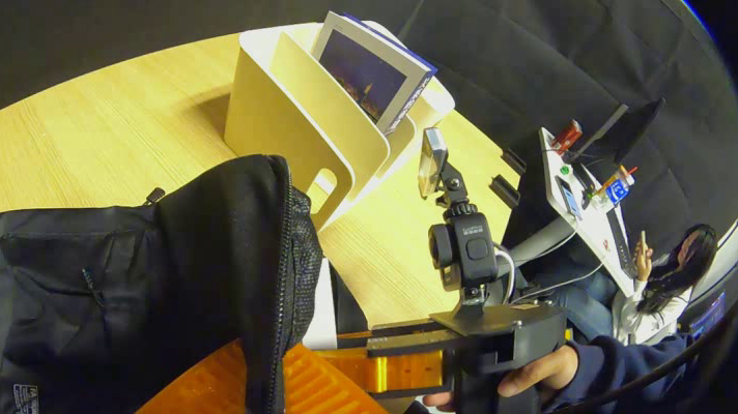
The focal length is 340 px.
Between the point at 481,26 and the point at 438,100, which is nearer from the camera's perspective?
the point at 438,100

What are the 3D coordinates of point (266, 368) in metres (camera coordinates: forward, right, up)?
(0.092, -0.029, -0.060)

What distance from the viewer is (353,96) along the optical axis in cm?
44.0

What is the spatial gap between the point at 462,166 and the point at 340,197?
47.4 cm

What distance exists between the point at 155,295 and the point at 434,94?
57.0 cm

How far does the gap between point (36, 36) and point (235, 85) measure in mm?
346

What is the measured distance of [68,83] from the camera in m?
0.37

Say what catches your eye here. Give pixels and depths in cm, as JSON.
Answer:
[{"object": "schoolbag", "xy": [95, 311], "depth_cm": 19.7}, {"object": "cream bookshelf", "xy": [303, 114], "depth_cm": 34.2}]

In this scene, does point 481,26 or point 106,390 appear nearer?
point 106,390

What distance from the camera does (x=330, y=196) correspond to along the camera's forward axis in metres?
0.39

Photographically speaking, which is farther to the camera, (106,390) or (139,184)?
(139,184)

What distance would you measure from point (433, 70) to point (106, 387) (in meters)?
0.50

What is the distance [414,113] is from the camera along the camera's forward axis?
57.2cm

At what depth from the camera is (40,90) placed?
32.9cm

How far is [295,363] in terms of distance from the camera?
102mm

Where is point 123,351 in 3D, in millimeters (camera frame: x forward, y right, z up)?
(195, -192, -142)

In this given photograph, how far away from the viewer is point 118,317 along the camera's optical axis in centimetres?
20.5

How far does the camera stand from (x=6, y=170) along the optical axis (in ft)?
0.81
